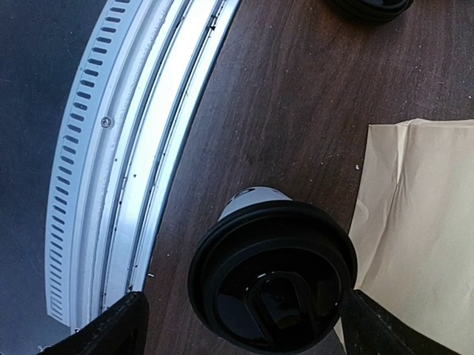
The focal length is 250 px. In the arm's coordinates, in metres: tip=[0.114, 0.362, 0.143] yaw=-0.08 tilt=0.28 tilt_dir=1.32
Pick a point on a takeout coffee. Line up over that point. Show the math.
Takeout coffee: at (272, 274)
Where the gripper would land: (243, 297)
Error right in the image ≈ 0.013 m
Error up in the image ≈ 0.012 m
Image right, in the arm's axes = (cos(yaw), sin(yaw)) = (cos(-0.08), sin(-0.08)) = (0.997, -0.080)
Image up, in the arm's axes = (-sin(yaw), cos(yaw)) = (0.080, 0.997)
Move = error right × image right + error up × image up = 0.013 × (0.997, -0.080) + 0.012 × (0.080, 0.997) = (0.014, 0.011) m
Goal = tip + move = (0.114, 0.362) + (0.014, 0.011) = (0.128, 0.373) m
Length of the move = √(0.014² + 0.011²) = 0.018 m
Lined up to begin with (within 0.02 m)? 0.018 < 0.02, so yes
